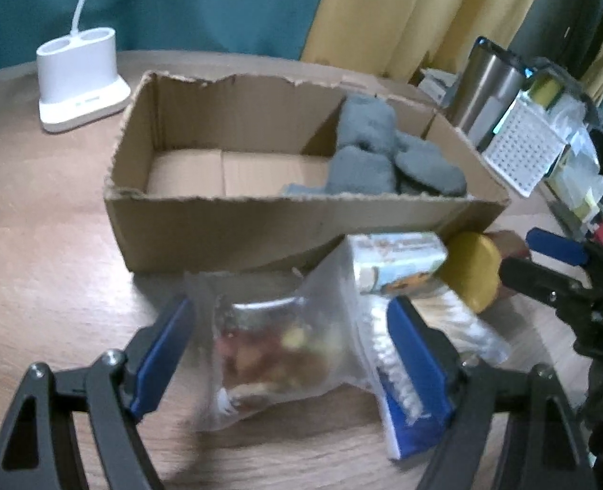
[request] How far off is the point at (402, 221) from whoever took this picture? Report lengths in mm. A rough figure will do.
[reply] 150 millimetres
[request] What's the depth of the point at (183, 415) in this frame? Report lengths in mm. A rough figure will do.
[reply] 112 millimetres
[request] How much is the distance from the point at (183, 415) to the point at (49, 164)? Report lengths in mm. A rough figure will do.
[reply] 216 millimetres
